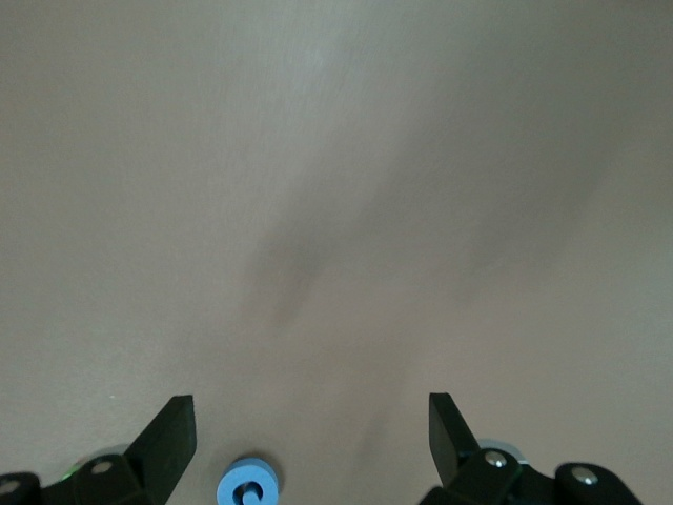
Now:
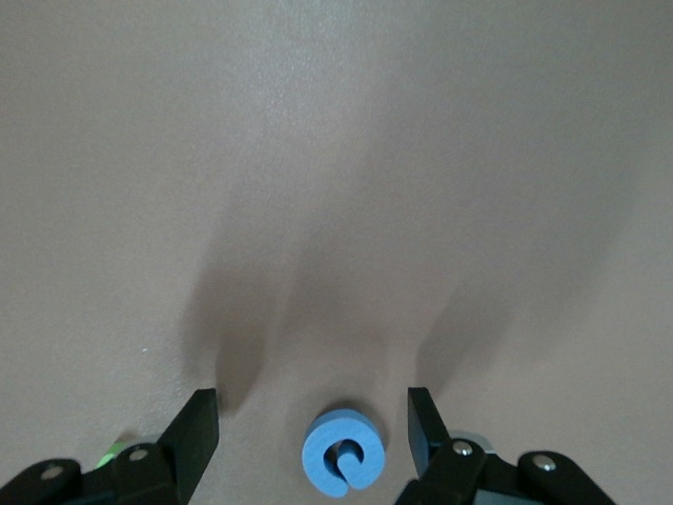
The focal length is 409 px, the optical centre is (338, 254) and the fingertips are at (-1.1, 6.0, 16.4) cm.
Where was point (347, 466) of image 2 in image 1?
[249, 502]
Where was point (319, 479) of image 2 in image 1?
out of view
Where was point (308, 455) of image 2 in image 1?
[222, 490]
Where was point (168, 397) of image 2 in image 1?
[124, 432]
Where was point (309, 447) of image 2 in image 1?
[223, 484]
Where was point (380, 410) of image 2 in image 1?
[281, 462]
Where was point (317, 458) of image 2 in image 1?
[228, 493]
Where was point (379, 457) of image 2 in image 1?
[273, 497]
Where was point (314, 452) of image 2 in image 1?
[227, 489]
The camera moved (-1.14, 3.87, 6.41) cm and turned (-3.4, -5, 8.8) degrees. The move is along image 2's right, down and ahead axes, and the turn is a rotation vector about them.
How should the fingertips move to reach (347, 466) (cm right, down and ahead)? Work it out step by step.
Same point in image 1: (249, 502)
Lens distortion: small
Corrected for the turn = (249, 502) rotated by (3.4, 5, -8.8) degrees = (323, 475)
Parallax in x = 323 - 347 = -24 px
Pixels from centre = 323 - 338 = -15 px
Depth = (focal length * move right - pixels from centre * move ahead) / parallax = (409 * (-1.14) - (-15) * 6.41) / (-24) = (-466.26 - (-96.15)) / (-24) = -370.11 / (-24) = 15.4 cm
Right of the camera = (x - centre x) * depth / focal length = (347 - 338) * 15.4 / 409 = 0.3 cm
Down from the camera = (y - centre y) * depth / focal length = (466 - 254) * 15.4 / 409 = 8.0 cm
From the fingertips = (right, down, depth) - fingertips = (0.3, 8.0, 15.4) - (-1.1, 6.0, 16.4) = (1.4, 2.0, -1.0) cm
Would the fingertips close on that exact spot? no
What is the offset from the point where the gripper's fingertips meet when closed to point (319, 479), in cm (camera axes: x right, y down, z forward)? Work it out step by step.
Same point in image 1: out of view, so can't triangulate
Depth by eye ≈ 15.5 cm
Right of the camera = (x - centre x) * depth / focal length = (319 - 338) * 15.5 / 409 = -0.7 cm
Down from the camera = (y - centre y) * depth / focal length = (479 - 254) * 15.5 / 409 = 8.5 cm
From the fingertips = (right, down, depth) - fingertips = (-0.7, 8.5, 15.5) - (-1.1, 6.0, 16.4) = (0.4, 2.5, -0.9) cm
Would the fingertips close on that exact spot? no
